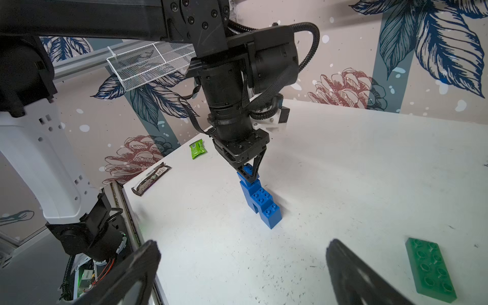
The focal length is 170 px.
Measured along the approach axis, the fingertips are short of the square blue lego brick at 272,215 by one hundred eighty-one millimetres.
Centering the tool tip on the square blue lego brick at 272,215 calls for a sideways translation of fifty-four millimetres right.
